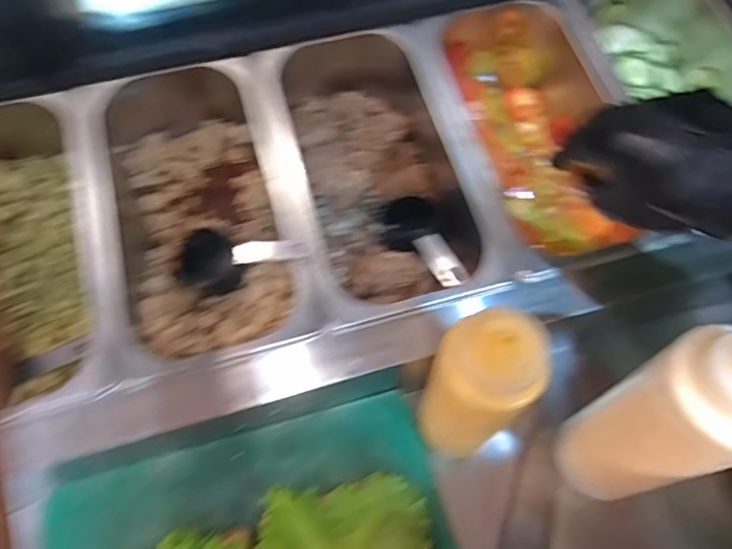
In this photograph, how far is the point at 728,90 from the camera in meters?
0.590

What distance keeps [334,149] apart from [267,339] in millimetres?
252

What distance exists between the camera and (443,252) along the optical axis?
498mm

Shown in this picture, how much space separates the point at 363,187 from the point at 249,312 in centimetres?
18.6

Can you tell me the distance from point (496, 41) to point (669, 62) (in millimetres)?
209

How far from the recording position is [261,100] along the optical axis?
51.5 cm

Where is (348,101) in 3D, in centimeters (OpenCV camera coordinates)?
(-2.0, -19.7, 60.3)

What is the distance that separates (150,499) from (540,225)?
1.516 ft

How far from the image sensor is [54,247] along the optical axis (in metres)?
0.546

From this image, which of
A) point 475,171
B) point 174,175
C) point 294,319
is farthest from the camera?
point 174,175

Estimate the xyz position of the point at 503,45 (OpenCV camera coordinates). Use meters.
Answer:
(0.164, -0.272, 0.629)

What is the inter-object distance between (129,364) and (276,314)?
0.427 ft

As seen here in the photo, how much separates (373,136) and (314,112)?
78 mm

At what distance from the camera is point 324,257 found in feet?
1.533

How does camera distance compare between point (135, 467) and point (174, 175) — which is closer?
point (135, 467)

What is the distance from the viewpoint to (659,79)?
0.650 meters

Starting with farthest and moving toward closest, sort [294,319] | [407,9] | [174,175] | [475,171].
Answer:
[407,9]
[174,175]
[475,171]
[294,319]

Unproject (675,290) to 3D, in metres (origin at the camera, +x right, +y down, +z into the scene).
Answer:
(0.302, 0.016, 0.516)

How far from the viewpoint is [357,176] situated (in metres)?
0.575

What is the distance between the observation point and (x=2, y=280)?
1.700 ft

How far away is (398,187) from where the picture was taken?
566mm

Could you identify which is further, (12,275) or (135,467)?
(12,275)
